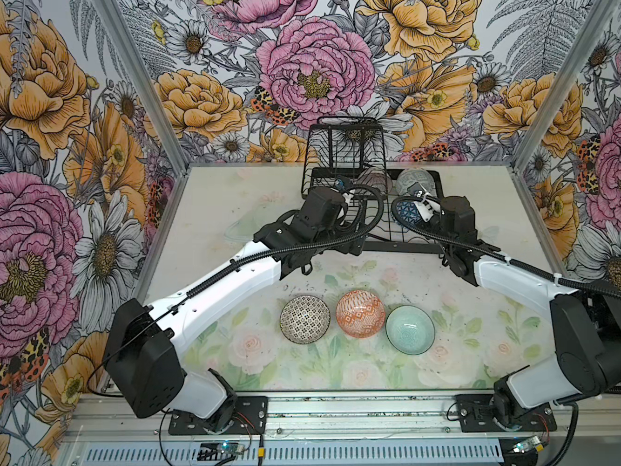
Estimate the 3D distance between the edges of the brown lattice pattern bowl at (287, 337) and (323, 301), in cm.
11.9
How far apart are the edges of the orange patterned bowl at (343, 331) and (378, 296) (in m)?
0.118
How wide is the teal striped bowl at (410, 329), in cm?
11.8
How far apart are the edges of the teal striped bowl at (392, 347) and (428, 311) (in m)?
0.120
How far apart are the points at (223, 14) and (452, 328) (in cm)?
97.3
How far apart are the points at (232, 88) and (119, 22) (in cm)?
30.6
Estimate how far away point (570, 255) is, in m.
1.016
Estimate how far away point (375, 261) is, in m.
0.998
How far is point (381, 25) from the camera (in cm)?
92.0
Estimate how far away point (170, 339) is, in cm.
41.4
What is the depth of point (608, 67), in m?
0.876
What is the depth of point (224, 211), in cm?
111.7
